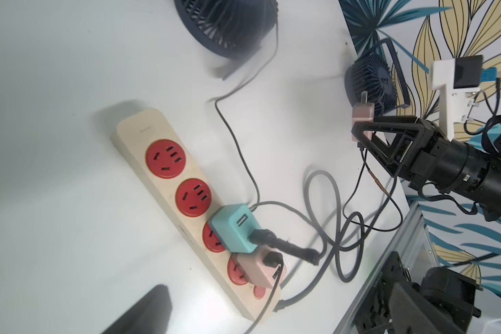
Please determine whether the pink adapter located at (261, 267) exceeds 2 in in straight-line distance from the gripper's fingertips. yep
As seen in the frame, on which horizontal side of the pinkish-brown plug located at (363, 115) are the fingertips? left
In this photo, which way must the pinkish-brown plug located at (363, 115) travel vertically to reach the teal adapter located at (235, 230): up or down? down
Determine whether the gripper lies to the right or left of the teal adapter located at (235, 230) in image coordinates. right
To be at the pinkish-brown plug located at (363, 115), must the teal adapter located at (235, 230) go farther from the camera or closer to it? farther
